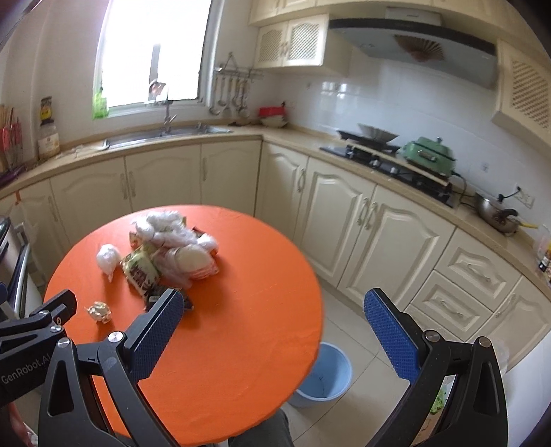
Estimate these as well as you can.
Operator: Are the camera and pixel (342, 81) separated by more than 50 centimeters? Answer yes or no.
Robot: yes
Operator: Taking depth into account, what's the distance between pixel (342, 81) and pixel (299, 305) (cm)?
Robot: 151.8 centimeters
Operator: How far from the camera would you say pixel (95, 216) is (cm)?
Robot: 78.9 centimeters
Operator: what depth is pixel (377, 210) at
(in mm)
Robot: 838 millimeters
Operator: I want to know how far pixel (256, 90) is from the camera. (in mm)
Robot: 1562 millimeters
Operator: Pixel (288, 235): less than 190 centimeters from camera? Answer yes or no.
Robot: yes
